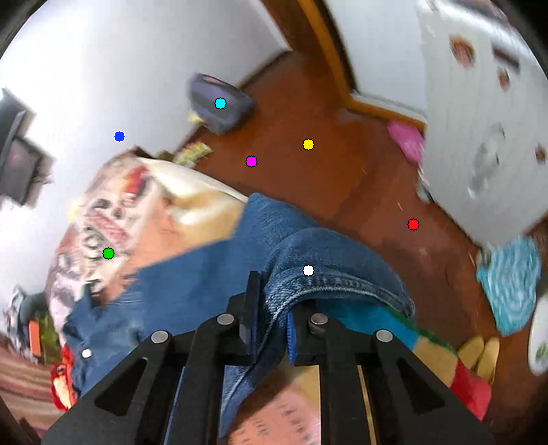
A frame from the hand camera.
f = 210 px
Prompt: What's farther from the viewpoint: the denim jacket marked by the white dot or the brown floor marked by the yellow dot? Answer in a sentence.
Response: Of the denim jacket marked by the white dot and the brown floor marked by the yellow dot, the more distant from the viewpoint is the brown floor.

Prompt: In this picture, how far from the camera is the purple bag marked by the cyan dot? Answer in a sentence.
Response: The purple bag marked by the cyan dot appears at a camera distance of 111.1 cm.

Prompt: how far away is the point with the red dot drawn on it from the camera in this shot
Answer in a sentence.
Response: Seen from the camera, the point with the red dot drawn on it lies at a depth of 56.9 cm.

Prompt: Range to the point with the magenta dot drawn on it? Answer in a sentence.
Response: As far as I can tell, the point with the magenta dot drawn on it is 102.9 cm from the camera.

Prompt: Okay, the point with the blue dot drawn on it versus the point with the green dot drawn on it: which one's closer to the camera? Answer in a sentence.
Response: The point with the blue dot drawn on it and the point with the green dot drawn on it differ in depth, and the closer of them is the point with the green dot drawn on it.

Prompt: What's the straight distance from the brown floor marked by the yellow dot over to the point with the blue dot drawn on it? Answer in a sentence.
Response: The real-world distance between the brown floor marked by the yellow dot and the point with the blue dot drawn on it is approximately 118.4 cm.

